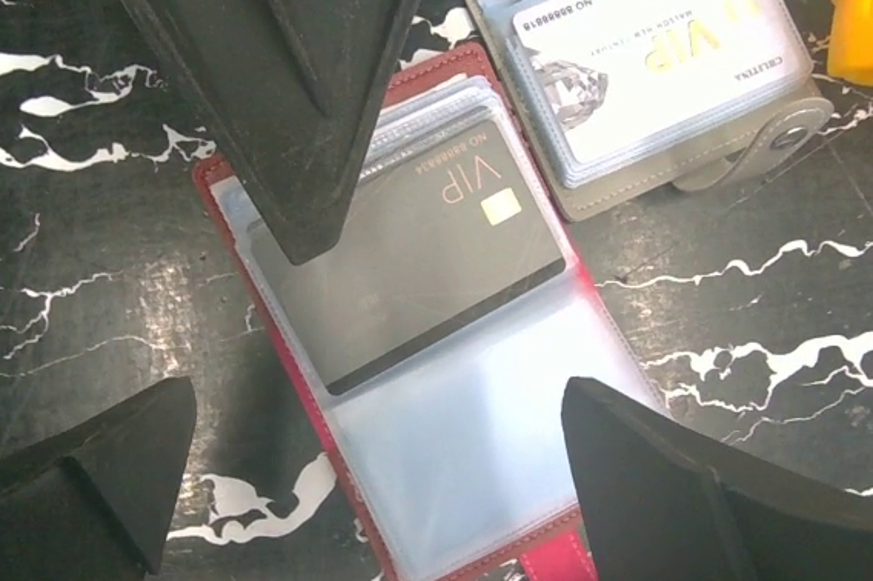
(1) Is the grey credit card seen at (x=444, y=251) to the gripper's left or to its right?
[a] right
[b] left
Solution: a
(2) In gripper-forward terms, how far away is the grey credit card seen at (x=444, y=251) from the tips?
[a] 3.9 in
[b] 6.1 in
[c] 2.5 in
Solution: c
